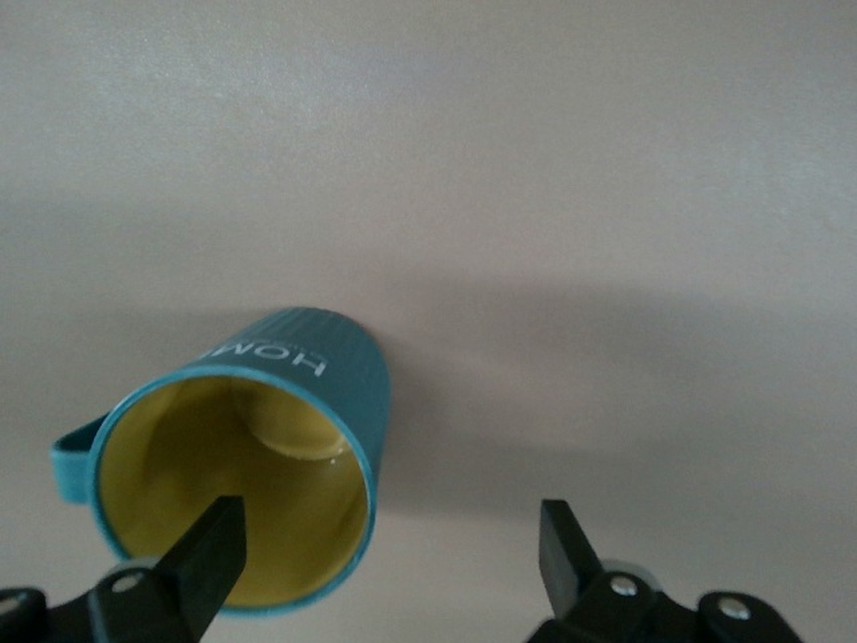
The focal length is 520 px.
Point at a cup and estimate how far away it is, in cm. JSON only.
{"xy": [272, 421], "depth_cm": 24.2}
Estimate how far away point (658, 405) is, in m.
0.243
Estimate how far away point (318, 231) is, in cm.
22.5
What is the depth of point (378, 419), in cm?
18.8
